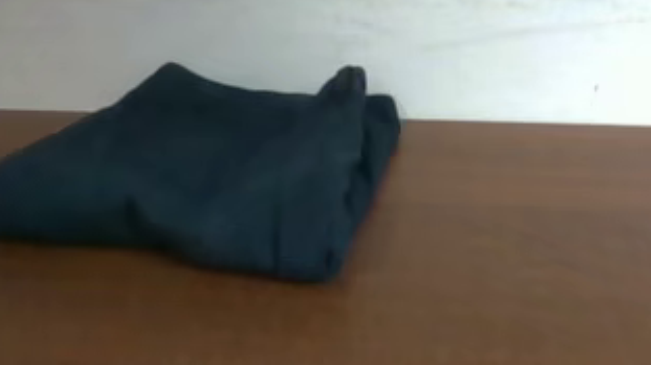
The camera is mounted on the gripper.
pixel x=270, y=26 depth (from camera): 610 mm
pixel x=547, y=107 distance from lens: 611 mm
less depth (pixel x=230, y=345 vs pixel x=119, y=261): pixel x=230, y=345
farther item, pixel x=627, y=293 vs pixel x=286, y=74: pixel x=286, y=74
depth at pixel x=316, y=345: 365 mm
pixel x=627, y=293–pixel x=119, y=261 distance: 316 mm
